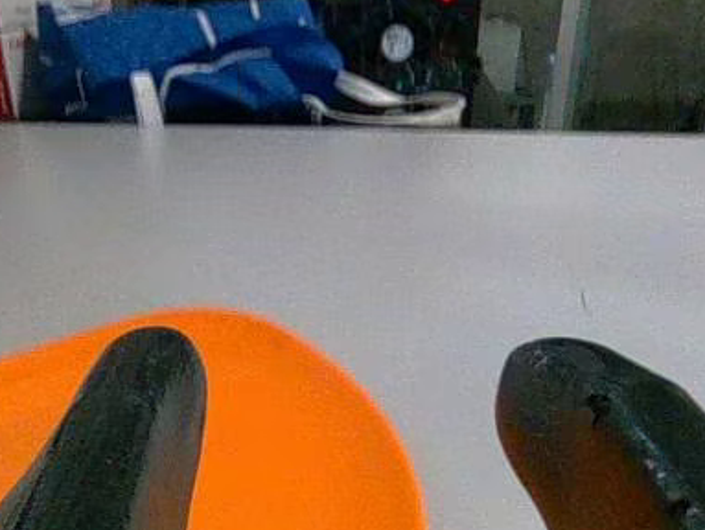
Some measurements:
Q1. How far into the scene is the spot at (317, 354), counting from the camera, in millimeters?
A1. About 323 mm from the camera.

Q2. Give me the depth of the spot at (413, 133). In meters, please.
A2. The spot at (413, 133) sits about 0.808 m away.

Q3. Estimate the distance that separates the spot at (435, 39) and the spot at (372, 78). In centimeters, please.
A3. My estimate is 11.5 cm.

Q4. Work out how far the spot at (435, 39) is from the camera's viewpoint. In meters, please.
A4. The spot at (435, 39) sits about 1.117 m away.

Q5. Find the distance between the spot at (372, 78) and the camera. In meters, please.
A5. Looks like 1.085 m.

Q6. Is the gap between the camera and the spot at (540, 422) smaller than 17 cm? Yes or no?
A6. yes

